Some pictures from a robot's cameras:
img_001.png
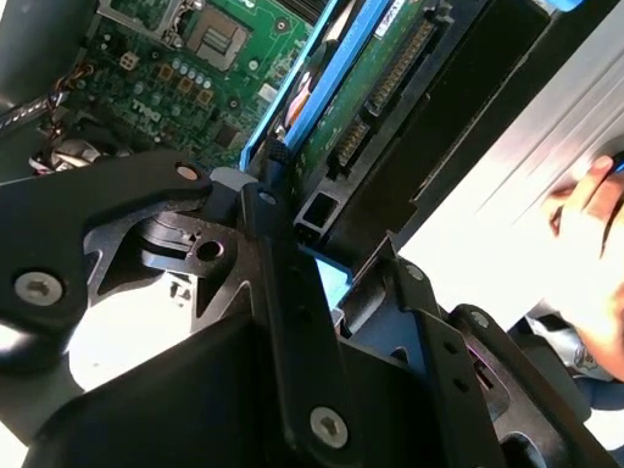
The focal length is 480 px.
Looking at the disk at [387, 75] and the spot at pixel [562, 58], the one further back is the spot at pixel [562, 58].
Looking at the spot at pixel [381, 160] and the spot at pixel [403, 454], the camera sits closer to the spot at pixel [403, 454].
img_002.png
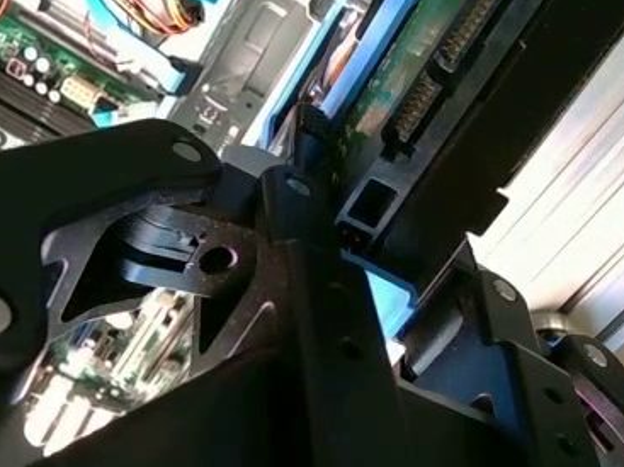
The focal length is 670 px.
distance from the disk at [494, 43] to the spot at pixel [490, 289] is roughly 45 mm
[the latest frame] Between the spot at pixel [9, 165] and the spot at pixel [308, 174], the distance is 52 mm.
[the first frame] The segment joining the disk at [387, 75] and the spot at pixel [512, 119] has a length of 173 mm.
